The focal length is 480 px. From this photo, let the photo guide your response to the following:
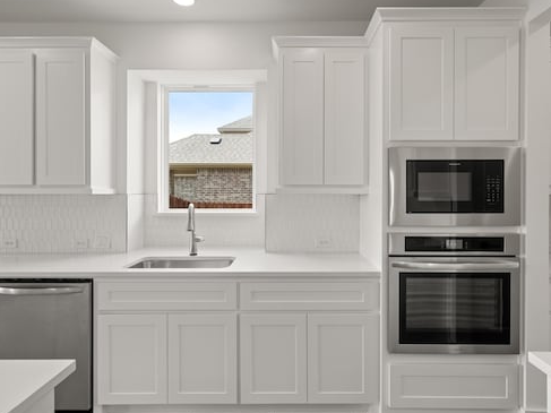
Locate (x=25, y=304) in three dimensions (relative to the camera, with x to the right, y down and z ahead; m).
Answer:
(-1.42, 0.56, 2.79)

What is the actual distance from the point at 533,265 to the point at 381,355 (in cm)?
97

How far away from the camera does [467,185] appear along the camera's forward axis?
2.62 m

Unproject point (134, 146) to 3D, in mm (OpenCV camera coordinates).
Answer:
(-1045, -444, 3593)

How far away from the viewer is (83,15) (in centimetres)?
333

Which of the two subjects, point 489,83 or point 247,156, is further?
point 247,156

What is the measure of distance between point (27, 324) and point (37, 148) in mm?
1073

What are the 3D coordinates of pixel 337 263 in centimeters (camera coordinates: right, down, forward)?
(40, 36, 308)

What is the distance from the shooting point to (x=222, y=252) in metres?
3.52

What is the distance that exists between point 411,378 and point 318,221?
4.28ft

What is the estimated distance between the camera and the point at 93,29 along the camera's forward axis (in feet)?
11.4

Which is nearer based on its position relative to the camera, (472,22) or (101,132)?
(472,22)

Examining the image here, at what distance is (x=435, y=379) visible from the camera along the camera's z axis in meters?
2.68

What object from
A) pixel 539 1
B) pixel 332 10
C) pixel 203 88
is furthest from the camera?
pixel 203 88

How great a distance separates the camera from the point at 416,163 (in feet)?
8.66

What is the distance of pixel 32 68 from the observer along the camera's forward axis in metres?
3.04

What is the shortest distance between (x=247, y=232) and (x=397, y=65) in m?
1.74

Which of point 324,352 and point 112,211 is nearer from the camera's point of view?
point 324,352

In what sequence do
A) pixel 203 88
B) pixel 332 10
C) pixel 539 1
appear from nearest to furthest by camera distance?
pixel 539 1, pixel 332 10, pixel 203 88

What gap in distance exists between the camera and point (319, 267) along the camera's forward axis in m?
2.91

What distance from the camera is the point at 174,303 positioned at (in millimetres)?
2791

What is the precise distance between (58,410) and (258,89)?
257cm

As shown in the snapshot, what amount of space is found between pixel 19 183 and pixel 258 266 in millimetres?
1591
